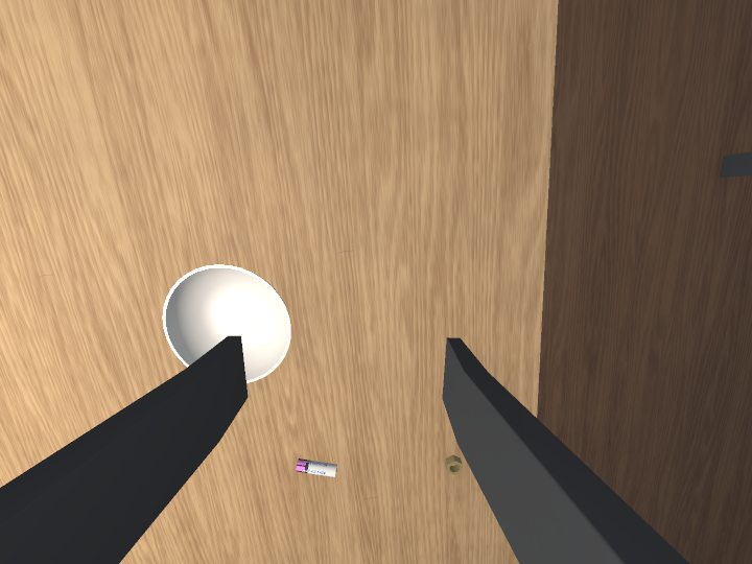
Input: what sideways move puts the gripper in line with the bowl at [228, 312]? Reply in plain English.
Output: Close to 6.1 in left.
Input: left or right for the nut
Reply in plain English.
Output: Right, I think.
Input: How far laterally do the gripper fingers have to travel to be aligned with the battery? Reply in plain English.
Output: 2.5 in left.
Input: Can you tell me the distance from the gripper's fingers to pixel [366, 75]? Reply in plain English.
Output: approx 11.6 in
